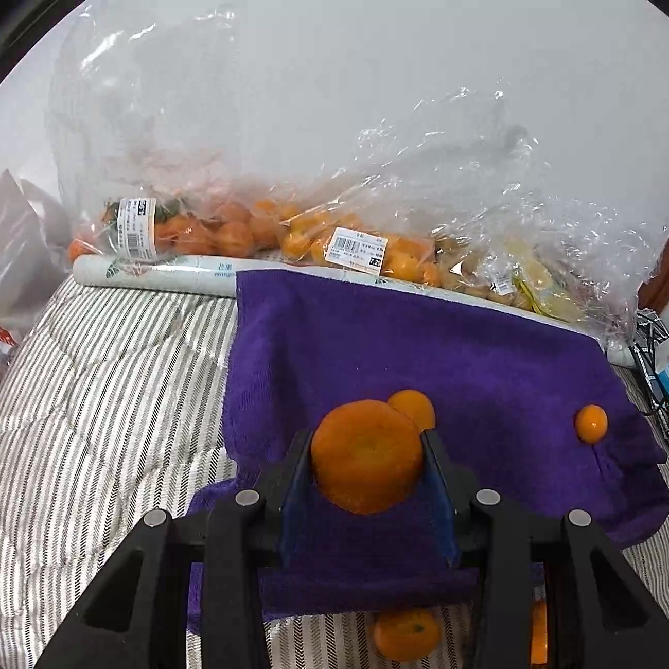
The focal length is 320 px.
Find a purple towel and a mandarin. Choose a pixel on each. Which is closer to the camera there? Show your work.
Purple towel: at (423, 340), depth ≈ 25.0 cm
Mandarin: at (367, 456), depth ≈ 9.6 cm
Comparison: 9.6 < 25.0
Answer: mandarin
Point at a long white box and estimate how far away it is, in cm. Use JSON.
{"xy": [166, 270], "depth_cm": 22.0}
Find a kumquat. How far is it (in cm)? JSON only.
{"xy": [592, 423], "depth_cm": 21.2}
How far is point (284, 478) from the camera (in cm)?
8.5
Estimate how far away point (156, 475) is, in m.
0.142
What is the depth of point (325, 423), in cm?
10.6
